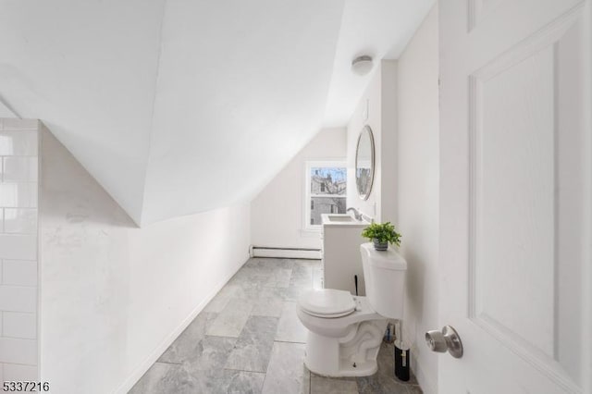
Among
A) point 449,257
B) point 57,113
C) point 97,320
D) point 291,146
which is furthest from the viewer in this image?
point 291,146

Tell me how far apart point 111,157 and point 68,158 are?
0.76 feet

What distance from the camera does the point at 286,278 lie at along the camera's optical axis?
10.8ft

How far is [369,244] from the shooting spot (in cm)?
183

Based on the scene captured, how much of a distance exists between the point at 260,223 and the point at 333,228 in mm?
2181

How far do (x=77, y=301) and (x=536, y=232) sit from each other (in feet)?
5.53

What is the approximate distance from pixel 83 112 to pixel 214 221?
1939 millimetres

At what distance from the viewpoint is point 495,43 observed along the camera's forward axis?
19.2 inches

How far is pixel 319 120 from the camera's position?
3.00 meters

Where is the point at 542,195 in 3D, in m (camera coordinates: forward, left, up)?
(0.39, -0.38, 0.00)

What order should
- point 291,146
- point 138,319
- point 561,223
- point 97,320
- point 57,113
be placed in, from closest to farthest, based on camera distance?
point 561,223
point 57,113
point 97,320
point 138,319
point 291,146

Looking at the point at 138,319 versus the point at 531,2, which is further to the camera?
the point at 138,319

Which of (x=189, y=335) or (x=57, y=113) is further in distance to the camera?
(x=189, y=335)

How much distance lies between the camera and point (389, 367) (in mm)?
1736

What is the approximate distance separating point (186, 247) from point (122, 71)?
1667mm

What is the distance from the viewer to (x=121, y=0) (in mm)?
657

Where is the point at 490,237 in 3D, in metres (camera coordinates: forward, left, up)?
(0.50, -0.39, -0.08)

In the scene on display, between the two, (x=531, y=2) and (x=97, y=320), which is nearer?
(x=531, y=2)

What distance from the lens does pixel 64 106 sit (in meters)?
0.95

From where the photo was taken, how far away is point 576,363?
34cm

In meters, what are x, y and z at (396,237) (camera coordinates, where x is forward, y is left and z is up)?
(1.70, -0.68, -0.27)

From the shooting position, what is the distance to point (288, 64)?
4.22 ft

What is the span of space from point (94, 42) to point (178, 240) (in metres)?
1.58
